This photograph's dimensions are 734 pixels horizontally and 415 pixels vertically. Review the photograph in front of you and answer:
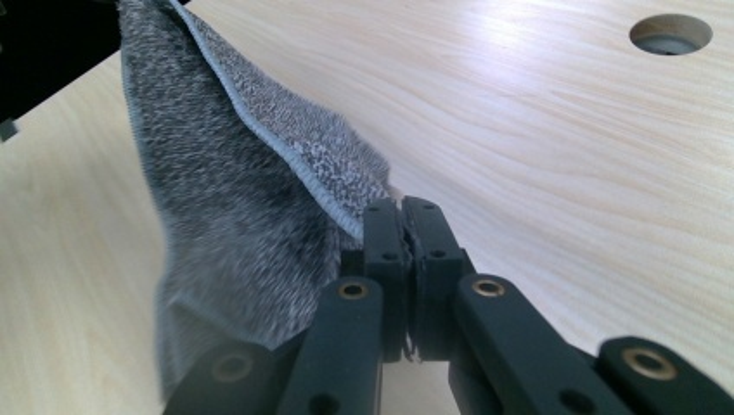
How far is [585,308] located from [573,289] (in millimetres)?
11

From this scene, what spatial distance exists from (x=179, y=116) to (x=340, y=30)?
24.4cm

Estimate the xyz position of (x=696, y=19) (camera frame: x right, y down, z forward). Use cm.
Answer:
(24.2, -13.8, 27.3)

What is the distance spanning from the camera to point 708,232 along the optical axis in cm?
19.4

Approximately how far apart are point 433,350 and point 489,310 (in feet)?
0.073

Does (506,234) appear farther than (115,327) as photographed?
No

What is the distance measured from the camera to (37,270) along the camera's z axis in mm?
313

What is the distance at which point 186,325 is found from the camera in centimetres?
23.5

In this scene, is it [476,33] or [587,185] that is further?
[476,33]

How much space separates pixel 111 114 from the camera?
16.56 inches

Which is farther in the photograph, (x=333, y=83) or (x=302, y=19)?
(x=302, y=19)

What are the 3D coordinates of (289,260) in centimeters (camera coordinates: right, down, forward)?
(-4.4, 3.0, 21.8)

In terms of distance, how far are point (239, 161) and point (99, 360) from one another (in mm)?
168

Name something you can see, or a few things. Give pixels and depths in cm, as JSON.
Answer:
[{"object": "towel", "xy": [234, 199], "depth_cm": 22.5}]

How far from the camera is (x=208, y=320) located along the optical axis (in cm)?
22.6

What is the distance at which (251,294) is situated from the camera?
217 millimetres

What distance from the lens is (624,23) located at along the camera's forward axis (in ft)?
0.953

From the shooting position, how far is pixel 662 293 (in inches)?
7.28
